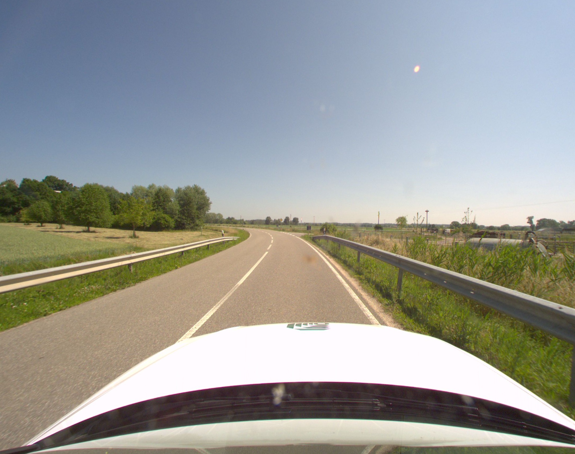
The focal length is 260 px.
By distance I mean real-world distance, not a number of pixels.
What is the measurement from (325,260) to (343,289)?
4.64 m

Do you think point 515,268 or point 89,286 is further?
point 89,286

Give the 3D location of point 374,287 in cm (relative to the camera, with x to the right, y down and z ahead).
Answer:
(213, 146, 616)

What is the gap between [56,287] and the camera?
749 centimetres

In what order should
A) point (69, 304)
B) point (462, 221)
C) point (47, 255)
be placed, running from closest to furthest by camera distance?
point (69, 304), point (47, 255), point (462, 221)

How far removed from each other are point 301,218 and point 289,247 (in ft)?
104

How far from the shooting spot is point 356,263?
33.0ft

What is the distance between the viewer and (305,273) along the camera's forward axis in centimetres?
809

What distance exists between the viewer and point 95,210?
2187 inches

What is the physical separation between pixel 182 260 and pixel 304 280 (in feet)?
21.8

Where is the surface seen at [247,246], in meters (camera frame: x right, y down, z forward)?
(-2.93, 1.45, 19.87)

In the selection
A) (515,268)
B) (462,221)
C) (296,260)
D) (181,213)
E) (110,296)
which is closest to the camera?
(515,268)

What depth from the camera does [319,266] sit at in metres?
9.31

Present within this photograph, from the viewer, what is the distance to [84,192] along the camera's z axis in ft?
179

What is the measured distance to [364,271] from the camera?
8337mm

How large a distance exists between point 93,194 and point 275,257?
2291 inches

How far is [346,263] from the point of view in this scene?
9923mm

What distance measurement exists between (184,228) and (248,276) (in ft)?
230

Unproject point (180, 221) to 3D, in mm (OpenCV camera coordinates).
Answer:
(-28686, -1419, 72564)

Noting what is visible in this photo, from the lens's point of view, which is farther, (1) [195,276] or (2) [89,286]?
(1) [195,276]

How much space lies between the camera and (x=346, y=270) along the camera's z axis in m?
8.64

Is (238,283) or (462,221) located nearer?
(238,283)

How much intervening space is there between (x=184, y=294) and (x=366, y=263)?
6.76m
